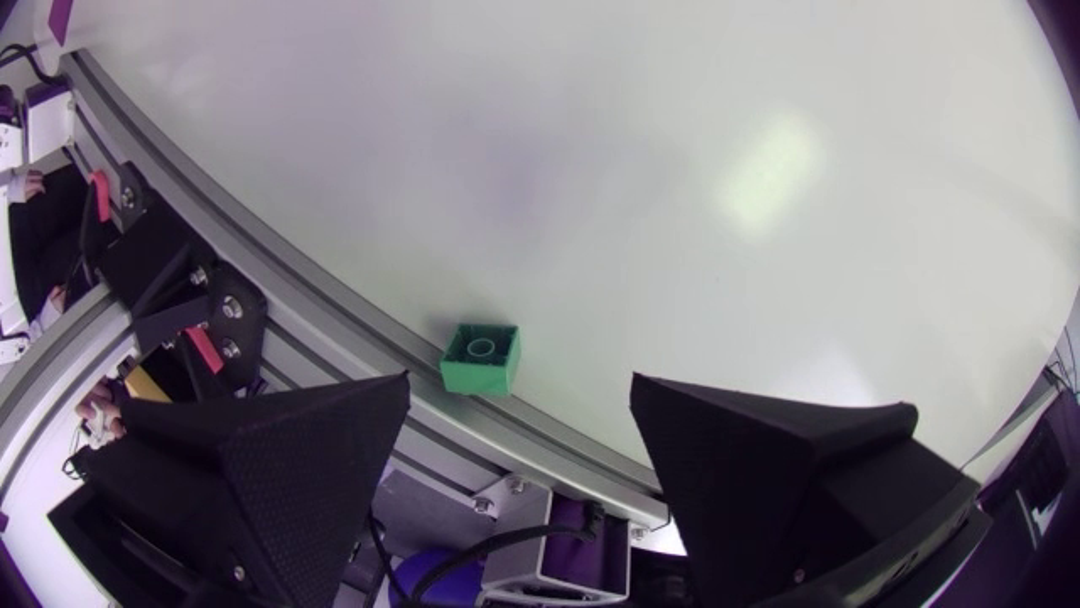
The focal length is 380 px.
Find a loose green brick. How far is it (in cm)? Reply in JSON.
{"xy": [481, 358], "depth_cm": 17.5}
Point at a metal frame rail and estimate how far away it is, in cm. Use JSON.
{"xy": [338, 365], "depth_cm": 17.1}
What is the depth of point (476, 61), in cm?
13.1
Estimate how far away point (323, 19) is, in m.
0.125
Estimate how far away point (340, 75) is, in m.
0.139
